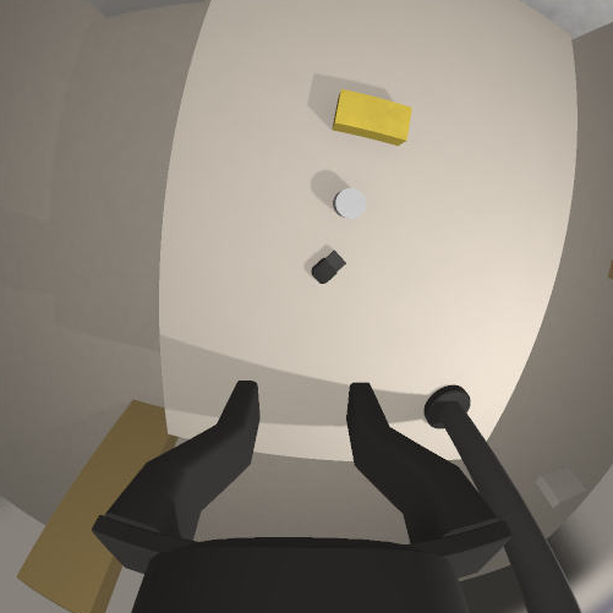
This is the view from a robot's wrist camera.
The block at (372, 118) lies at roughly 12 in from the camera.
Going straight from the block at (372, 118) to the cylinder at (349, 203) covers 5 in.
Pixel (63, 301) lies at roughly 49 in from the camera.
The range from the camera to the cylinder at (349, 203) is 14 in.
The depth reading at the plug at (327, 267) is 16 in.
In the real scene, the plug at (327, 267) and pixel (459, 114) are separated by 12 in, point to point.
